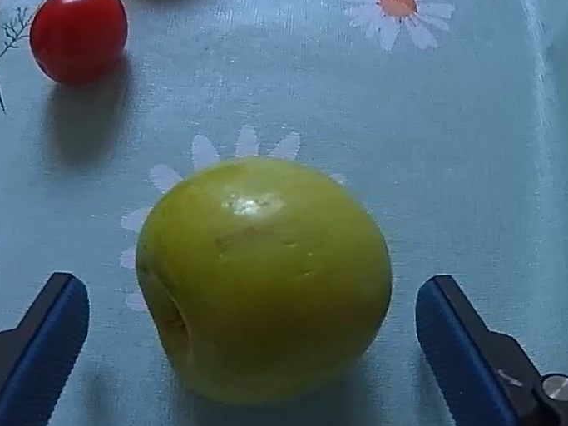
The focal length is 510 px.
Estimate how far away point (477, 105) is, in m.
0.152
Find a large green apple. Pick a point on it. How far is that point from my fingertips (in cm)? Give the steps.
Where the fingertips would meet: at (252, 292), depth ≈ 12.9 cm
Large green apple: at (263, 267), depth ≈ 8.5 cm
Ahead = object depth − fingertip depth = 8.5 − 12.9 = -4.4 cm
Right of the fingertips ≈ 0.1 cm
Down from the fingertips ≈ -1.7 cm
Distance = √(ahead² + right² + down²) = √((-4.4)² + 0.1² + (-1.7)²) = 4.7 cm
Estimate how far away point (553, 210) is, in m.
0.130
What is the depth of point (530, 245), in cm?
13.0
